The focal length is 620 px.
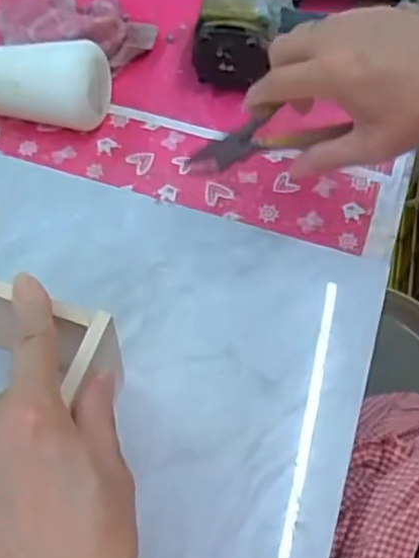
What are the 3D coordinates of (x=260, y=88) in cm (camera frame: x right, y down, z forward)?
(3.3, -12.5, 41.1)

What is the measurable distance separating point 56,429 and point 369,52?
272mm

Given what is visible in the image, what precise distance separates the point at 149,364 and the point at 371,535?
16.4cm

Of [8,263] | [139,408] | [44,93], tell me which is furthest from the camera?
[44,93]

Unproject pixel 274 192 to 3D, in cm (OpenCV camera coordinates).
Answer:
(4.9, -6.5, 47.1)

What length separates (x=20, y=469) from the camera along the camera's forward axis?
0.23 m

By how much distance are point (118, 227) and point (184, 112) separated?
5.30 inches

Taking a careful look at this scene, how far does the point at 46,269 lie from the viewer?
1.375 ft

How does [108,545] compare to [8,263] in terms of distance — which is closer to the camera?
[108,545]

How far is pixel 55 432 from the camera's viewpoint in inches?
9.45

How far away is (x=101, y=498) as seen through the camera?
228 millimetres

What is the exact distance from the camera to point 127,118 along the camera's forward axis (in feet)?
1.67

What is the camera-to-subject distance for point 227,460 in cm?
36.2

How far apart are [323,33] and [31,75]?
213 millimetres

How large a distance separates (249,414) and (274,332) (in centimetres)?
5.6

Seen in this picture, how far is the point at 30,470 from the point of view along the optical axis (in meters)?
0.23

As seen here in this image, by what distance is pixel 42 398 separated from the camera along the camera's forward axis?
24.9 centimetres

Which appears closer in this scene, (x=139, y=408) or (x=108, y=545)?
(x=108, y=545)

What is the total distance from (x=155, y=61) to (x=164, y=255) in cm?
21.1

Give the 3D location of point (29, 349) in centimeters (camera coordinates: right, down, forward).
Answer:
(-7.9, 3.1, 26.9)

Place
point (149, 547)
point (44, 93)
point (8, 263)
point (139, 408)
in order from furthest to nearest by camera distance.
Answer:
1. point (44, 93)
2. point (8, 263)
3. point (139, 408)
4. point (149, 547)

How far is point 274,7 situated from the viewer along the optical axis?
0.51 m

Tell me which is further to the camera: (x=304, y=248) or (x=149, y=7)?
(x=149, y=7)
